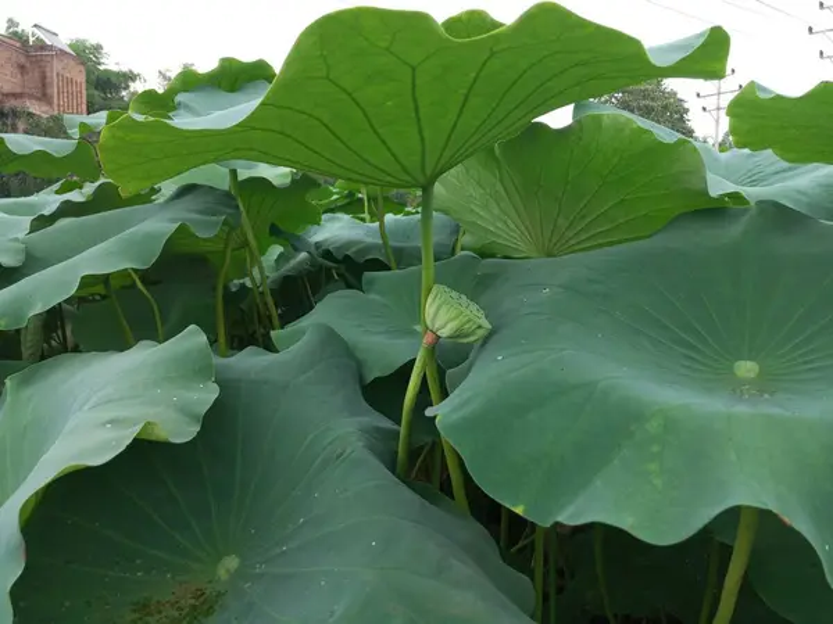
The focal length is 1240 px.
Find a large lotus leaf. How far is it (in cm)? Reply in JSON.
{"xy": [572, 187], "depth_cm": 193.1}
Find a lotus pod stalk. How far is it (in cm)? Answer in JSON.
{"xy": [439, 326], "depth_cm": 159.9}
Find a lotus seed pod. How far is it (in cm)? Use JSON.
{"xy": [454, 316], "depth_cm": 158.1}
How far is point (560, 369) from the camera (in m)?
1.542
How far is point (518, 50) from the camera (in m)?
1.498
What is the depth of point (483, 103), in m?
1.583
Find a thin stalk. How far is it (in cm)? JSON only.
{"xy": [254, 250], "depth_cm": 227.3}
